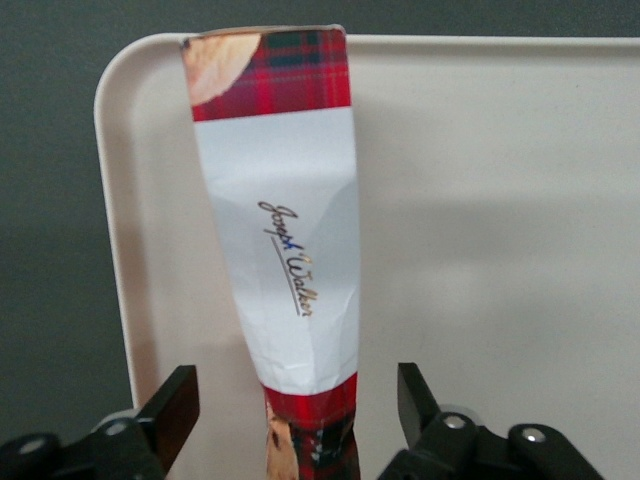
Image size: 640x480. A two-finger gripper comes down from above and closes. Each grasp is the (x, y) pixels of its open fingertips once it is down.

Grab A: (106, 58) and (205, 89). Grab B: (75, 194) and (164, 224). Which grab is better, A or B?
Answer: B

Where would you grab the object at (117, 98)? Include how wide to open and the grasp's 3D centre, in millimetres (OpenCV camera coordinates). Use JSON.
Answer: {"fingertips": [[88, 223], [156, 234]], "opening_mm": 30, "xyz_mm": [-91, -7, 176]}

